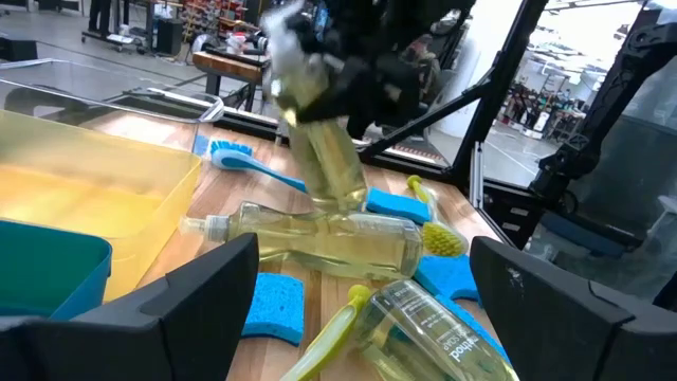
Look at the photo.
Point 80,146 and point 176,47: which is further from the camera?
Point 176,47.
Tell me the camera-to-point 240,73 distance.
Around 175.2 cm.
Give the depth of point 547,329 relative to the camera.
Around 7.4 cm.
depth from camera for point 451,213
Around 68.1 cm.
